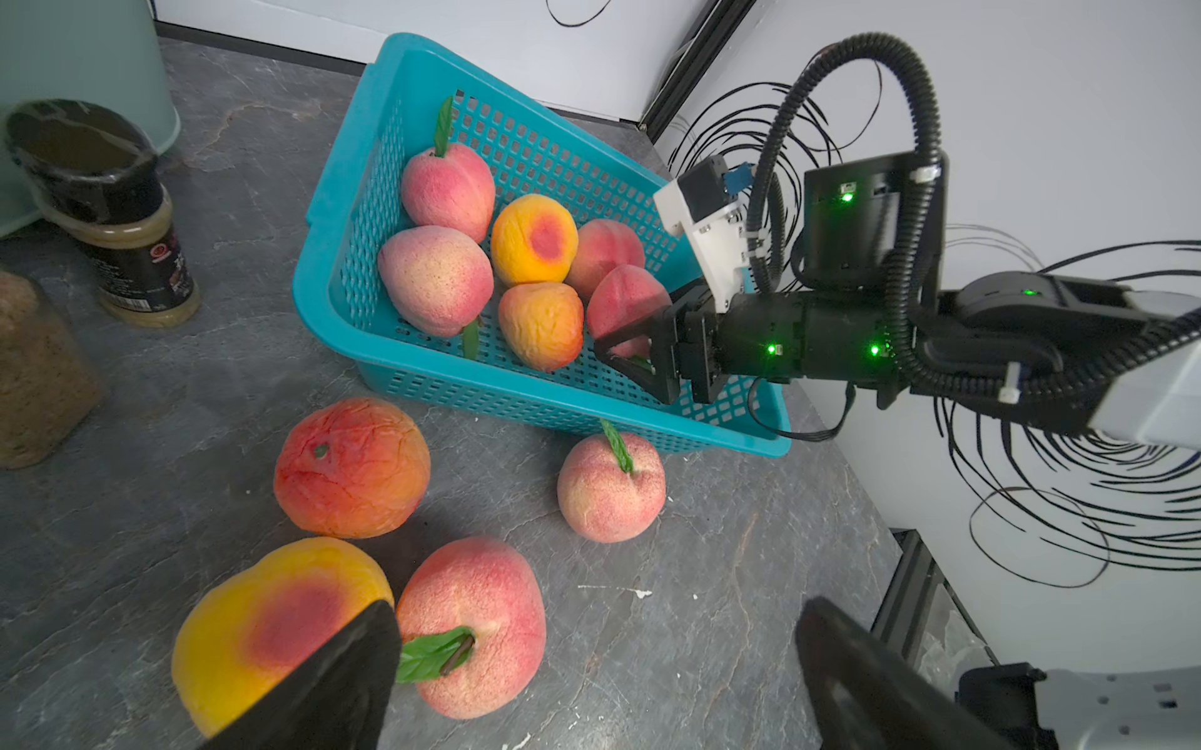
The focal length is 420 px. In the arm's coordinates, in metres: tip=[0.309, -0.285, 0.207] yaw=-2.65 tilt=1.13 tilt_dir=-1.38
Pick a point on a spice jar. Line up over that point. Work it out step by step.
Spice jar: at (124, 214)
Spot straight below the gripper: (434, 645)
Gap right in the image ≈ -0.168 m
Gap up in the image ≈ 0.146 m
Image right, in the arm's axes = (cos(yaw), sin(yaw)) = (cos(-2.65), sin(-2.65)) = (-0.882, -0.472)
Image up, in the arm's axes = (-sin(yaw), cos(yaw)) = (0.472, -0.882)
Move = gap right × image right + gap up × image up = -0.168 × (-0.882, -0.472) + 0.146 × (0.472, -0.882) = (0.217, -0.049) m
Target = tip + move = (0.309, -0.285) + (0.217, -0.049) = (0.526, -0.334) m
Distance to move = √(0.217² + (-0.049)²) = 0.222 m
Lined up already (within 0.02 m)? 0.222 ≥ 0.02, so no
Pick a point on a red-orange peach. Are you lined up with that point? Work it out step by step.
Red-orange peach: at (351, 467)
Spot straight below the gripper: (434, 645)
Gap right in the image ≈ -0.055 m
Gap up in the image ≈ 0.068 m
Image right, in the arm's axes = (cos(yaw), sin(yaw)) = (cos(-2.65), sin(-2.65)) = (-0.882, -0.472)
Image up, in the arm's axes = (-sin(yaw), cos(yaw)) = (0.472, -0.882)
Move = gap right × image right + gap up × image up = -0.055 × (-0.882, -0.472) + 0.068 × (0.472, -0.882) = (0.081, -0.034) m
Target = tip + move = (0.309, -0.285) + (0.081, -0.034) = (0.390, -0.319) m
Distance to move = √(0.081² + (-0.034)²) = 0.088 m
Lined up (within 0.02 m)? 0.088 ≥ 0.02, so no
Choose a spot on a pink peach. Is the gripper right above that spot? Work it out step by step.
Pink peach: at (627, 299)
Spot straight below the gripper: (434, 645)
Gap right in the image ≈ 0.096 m
Gap up in the image ≈ 0.222 m
Image right, in the arm's axes = (cos(yaw), sin(yaw)) = (cos(-2.65), sin(-2.65)) = (-0.882, -0.472)
Image up, in the arm's axes = (-sin(yaw), cos(yaw)) = (0.472, -0.882)
Move = gap right × image right + gap up × image up = 0.096 × (-0.882, -0.472) + 0.222 × (0.472, -0.882) = (0.020, -0.241) m
Target = tip + move = (0.309, -0.285) + (0.020, -0.241) = (0.329, -0.526) m
Distance to move = √(0.020² + (-0.241)²) = 0.242 m
Lined up (within 0.02 m)? 0.242 ≥ 0.02, so no
